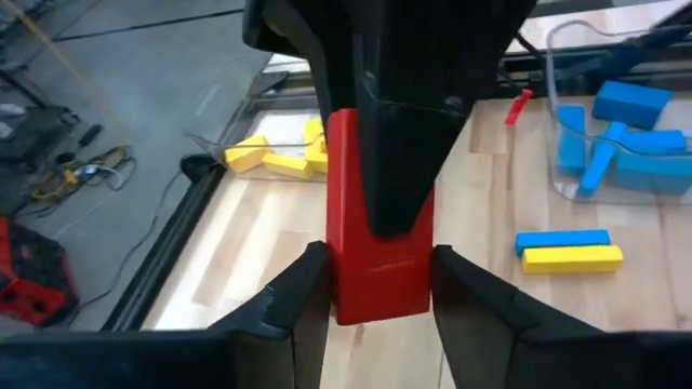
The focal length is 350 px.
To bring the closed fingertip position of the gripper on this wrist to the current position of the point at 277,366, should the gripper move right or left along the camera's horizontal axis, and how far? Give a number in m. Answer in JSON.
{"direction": "left", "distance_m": 0.021}

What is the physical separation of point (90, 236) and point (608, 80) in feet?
7.770

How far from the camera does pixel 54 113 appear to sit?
2.748 metres

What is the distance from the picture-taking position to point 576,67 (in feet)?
1.383

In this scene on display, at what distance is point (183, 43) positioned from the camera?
314.7cm

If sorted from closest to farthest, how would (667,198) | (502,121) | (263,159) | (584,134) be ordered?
(667,198) < (584,134) < (502,121) < (263,159)

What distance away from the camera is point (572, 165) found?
36.2cm

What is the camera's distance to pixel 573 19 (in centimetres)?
50.9

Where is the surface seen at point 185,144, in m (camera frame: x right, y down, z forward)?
(-1.033, -0.338, 2.201)

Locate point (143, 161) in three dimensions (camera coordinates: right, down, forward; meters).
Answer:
(-1.322, -0.233, 2.234)

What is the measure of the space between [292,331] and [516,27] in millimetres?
87

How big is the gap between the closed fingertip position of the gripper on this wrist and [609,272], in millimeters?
309

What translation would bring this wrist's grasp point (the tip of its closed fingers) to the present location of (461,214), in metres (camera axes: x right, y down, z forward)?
(0.115, 0.000, 0.283)

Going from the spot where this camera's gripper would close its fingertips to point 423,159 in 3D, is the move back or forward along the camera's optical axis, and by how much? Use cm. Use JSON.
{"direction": "back", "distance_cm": 1.9}

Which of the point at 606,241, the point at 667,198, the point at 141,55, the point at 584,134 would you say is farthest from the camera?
the point at 141,55

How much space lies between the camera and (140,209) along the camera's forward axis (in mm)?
1957

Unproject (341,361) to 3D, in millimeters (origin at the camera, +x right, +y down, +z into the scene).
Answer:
(-8, 160, 340)

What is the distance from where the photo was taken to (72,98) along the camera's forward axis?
3.116 metres

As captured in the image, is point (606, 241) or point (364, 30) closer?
point (364, 30)

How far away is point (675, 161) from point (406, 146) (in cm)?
37.1

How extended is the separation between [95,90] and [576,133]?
12.481ft

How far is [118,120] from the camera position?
2664 mm

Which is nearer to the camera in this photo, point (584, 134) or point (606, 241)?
point (606, 241)

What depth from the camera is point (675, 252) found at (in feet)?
1.014

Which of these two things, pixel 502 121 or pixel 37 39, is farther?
pixel 37 39

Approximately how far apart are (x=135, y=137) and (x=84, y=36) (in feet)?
8.923

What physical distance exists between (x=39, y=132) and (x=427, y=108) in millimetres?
3522
